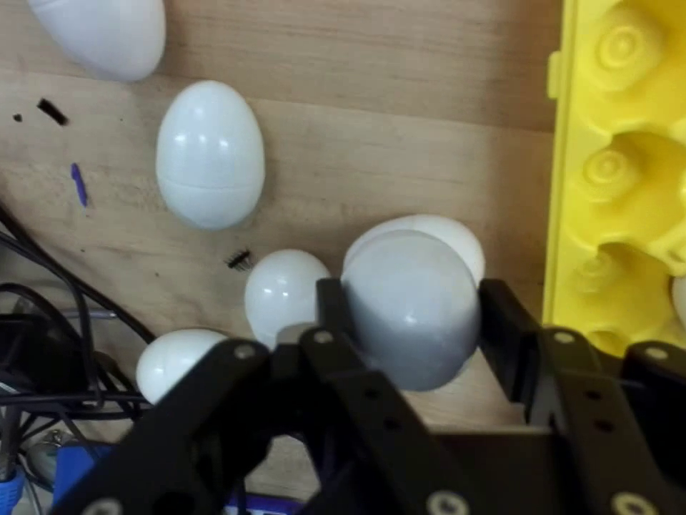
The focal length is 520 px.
How far off is the spot at column 404, row 209 from whoever took this picture, in inches? 9.8 inches or so.
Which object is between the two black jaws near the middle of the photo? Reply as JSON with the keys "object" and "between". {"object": "white egg", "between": "black jaws"}
What's farther from the viewpoint: the spot at column 513, row 322 or the open yellow box located at column 560, row 229? I think the open yellow box located at column 560, row 229.
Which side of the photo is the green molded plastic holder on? The right side, but it's yellow, not green.
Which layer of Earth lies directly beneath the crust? The mantle
Give me the range from the camera to the white egg located at column 415, row 336. In inches, please. Roughly 5.7 inches.
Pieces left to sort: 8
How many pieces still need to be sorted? There are 8 pieces left to sort.
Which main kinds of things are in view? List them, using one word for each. eggs, carton, gripper, cables, table
What is the depth value of the wooden countertop located at column 415, row 160, in inches? I'd estimate 9.2 inches.
